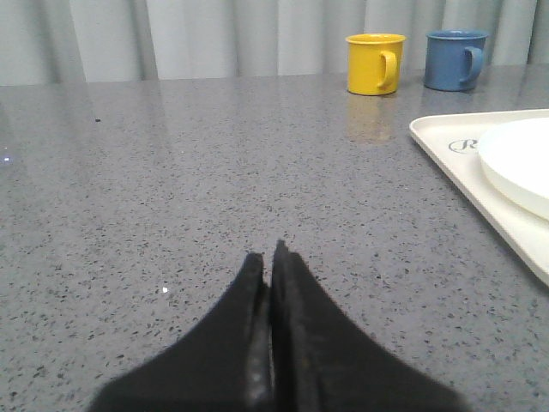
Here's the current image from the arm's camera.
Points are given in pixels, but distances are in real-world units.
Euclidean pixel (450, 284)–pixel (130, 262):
18.0 cm
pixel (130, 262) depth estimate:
25.1 cm
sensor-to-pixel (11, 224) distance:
29.7 cm
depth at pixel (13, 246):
27.2 cm
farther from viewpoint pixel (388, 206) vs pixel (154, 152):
Pixel (154, 152)
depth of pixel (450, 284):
22.0 cm
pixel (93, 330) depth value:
20.2 cm
